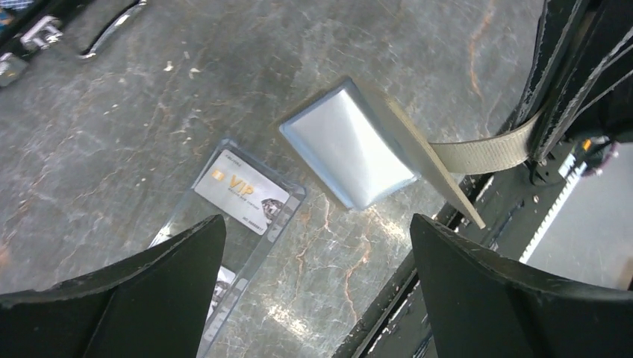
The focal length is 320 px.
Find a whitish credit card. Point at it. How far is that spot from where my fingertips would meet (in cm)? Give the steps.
Where the fingertips would meet: pixel (317, 220), depth ~ 14.9 cm
Whitish credit card: pixel (234, 186), depth ~ 34.1 cm
Forward = object depth - fingertip depth = 34.1 - 14.9 = 19.2 cm
Right of the fingertips ~ -9.0 cm
Down from the fingertips ~ -1.2 cm
Distance = sqrt(forward**2 + right**2 + down**2) = sqrt(19.2**2 + (-9.0)**2 + (-1.2)**2) = 21.2 cm
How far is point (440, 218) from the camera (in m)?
0.429
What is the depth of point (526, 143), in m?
0.144
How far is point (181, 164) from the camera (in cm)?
33.5
